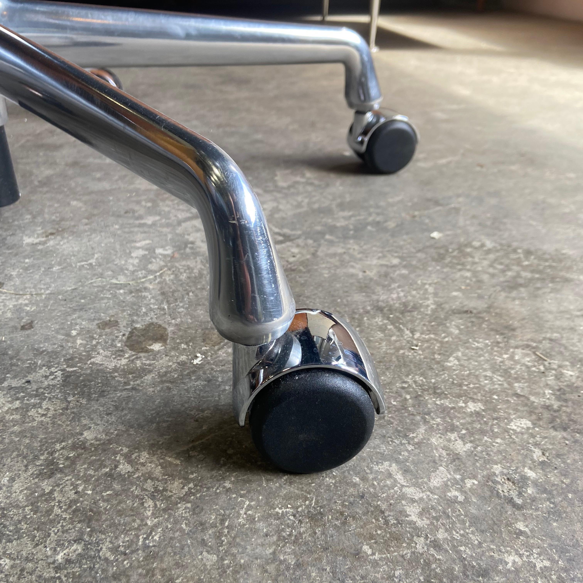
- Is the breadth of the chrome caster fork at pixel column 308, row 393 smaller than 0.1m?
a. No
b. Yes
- b.
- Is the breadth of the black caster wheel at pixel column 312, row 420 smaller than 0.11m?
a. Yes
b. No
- a.
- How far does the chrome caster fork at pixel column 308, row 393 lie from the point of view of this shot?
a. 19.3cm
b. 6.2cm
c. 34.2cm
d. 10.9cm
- c.
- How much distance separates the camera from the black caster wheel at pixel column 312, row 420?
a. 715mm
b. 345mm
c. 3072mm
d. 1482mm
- b.
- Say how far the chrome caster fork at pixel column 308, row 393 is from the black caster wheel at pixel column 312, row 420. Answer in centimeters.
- 1.2cm
